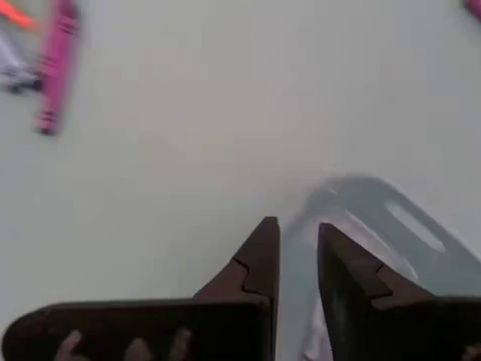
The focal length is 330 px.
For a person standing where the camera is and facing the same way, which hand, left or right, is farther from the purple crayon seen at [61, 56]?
Right
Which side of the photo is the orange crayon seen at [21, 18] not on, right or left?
Right
